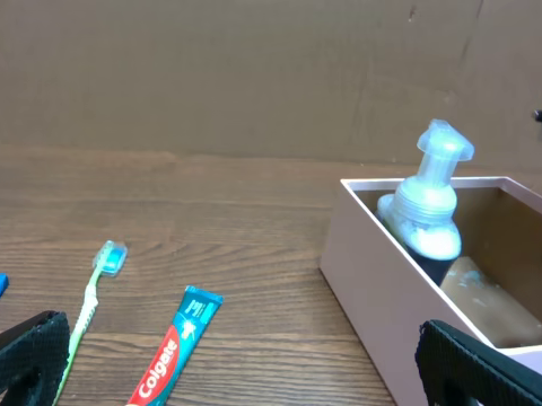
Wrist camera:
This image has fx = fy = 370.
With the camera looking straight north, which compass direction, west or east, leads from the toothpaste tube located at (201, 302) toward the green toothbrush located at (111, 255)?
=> west
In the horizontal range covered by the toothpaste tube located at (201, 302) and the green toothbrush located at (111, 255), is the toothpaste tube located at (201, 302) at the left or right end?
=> right
